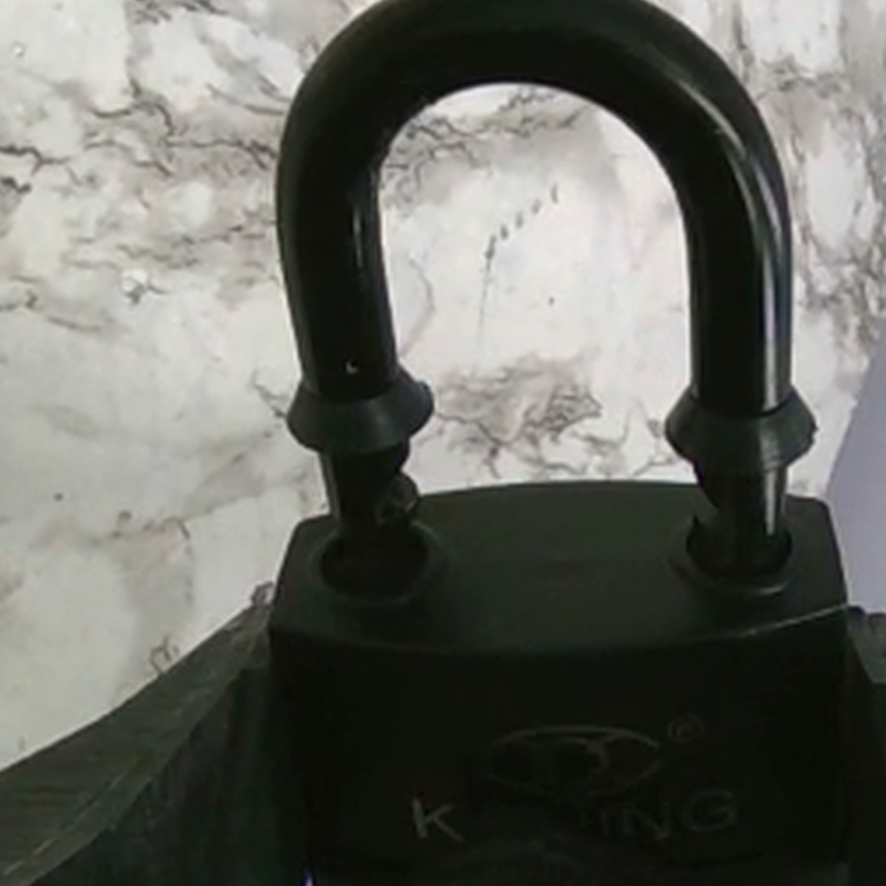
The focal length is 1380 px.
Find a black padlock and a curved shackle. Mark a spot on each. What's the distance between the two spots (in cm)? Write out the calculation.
Black padlock: at (600, 667), depth ~ 11.8 cm
Curved shackle: at (551, 29), depth ~ 9.7 cm
Difference in the image plane ~ 4.8 cm
Depth difference = 11.8 - 9.7 = 2.1 cm
Total distance = sqrt(difference in the image plane**2 + depth difference**2) = sqrt(4.8**2 + 2.1**2) = 5.2 cm
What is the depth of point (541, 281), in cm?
44.2
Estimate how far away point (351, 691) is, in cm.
12.1
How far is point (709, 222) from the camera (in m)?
0.10
